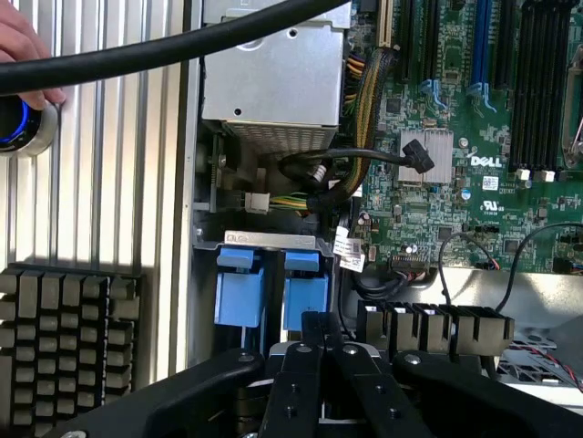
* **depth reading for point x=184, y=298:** 165 mm
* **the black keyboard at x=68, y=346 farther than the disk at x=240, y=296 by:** 131 mm
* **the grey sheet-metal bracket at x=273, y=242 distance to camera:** 176 mm
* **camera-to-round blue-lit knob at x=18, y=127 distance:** 310 mm
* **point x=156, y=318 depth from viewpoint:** 337 mm
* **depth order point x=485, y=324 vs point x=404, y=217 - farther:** point x=404, y=217
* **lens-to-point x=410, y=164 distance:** 241 mm
